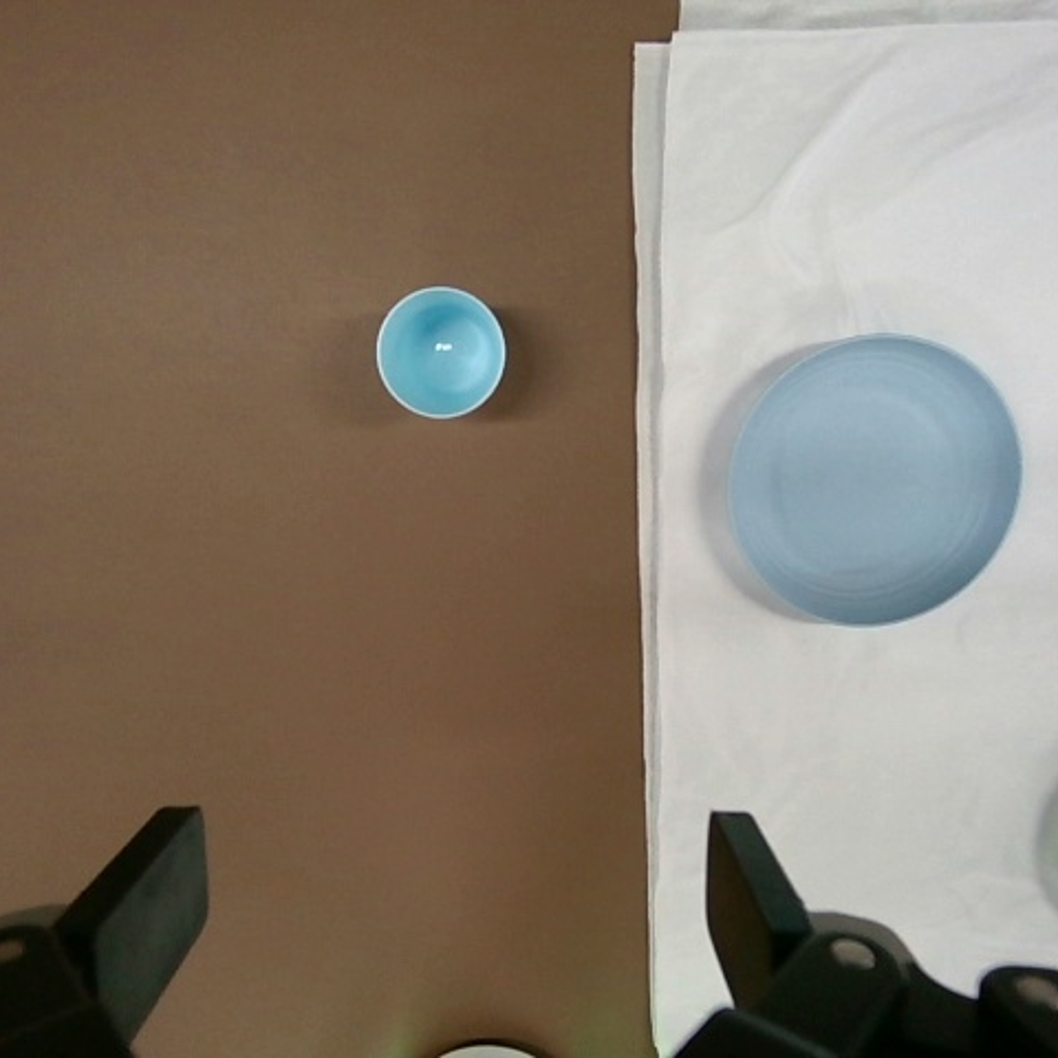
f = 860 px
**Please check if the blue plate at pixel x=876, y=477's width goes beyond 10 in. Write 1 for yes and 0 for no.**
0

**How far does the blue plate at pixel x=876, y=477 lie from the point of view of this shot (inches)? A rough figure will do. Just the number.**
23

